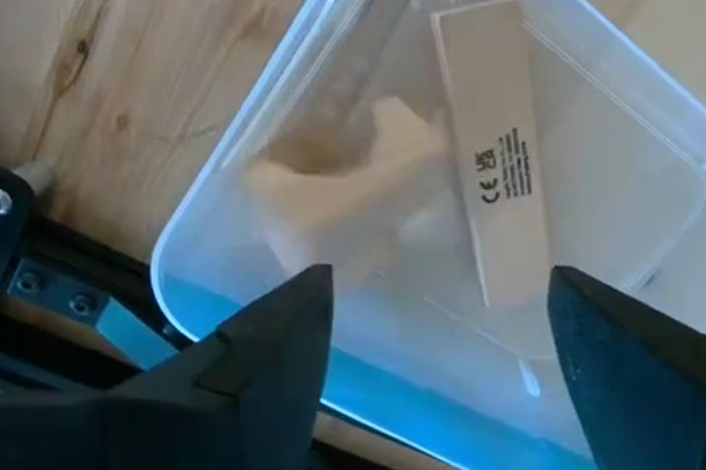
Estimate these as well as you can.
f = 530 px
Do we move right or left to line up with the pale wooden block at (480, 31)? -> Right.
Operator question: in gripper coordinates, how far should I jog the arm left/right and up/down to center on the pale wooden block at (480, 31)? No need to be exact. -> 0.02 m right; 0.05 m up.
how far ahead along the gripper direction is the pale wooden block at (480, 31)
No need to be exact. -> Approximately 0.10 m.
